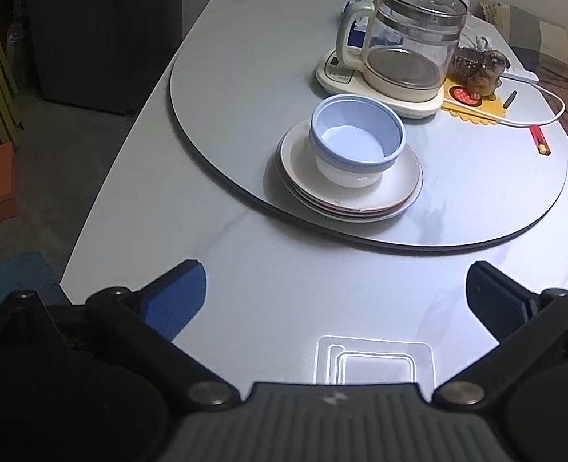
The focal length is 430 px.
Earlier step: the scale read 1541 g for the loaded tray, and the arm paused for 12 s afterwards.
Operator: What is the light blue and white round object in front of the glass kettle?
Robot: It looks like a bowl, or a stack of bowls.
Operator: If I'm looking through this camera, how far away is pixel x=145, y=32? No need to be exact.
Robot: 164 centimetres
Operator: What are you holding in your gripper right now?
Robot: Nothing; the gripper is open and empty.
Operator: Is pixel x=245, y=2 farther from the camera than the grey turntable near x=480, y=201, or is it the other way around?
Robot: pixel x=245, y=2
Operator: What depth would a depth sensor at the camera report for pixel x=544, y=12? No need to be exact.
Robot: 166 centimetres
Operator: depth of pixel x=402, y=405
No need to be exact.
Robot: 6 centimetres
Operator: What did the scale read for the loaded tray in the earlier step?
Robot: 1541 g
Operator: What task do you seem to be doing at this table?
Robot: It looks like handling dishes at a table, perhaps stacking them or clearing them away, though the exact step isn't clear.
